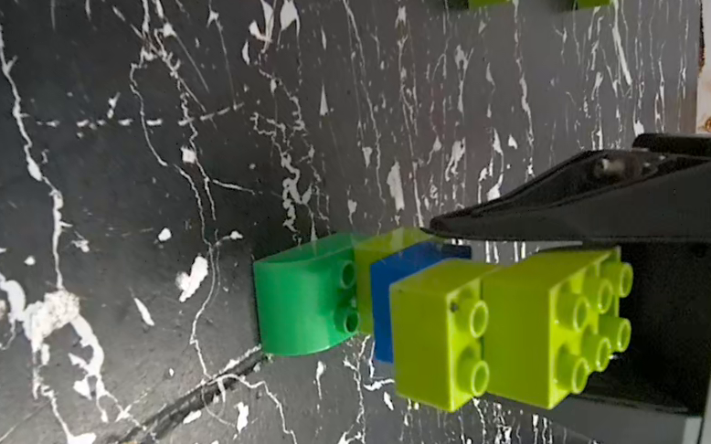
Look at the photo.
point (406, 411) depth:
287 millimeters.
depth to point (18, 177):
143 millimeters.
point-to-point distance point (428, 10)–point (658, 64):
342 millimeters.
range to point (658, 64):
547 millimeters.
viewer distance to point (461, 316):
161 millimeters.
closer to viewer point (318, 368) vs point (140, 89):
Point (140, 89).
point-to-point distance point (318, 368)–point (406, 411):
70 millimeters.
point (428, 10) depth:
280 millimeters.
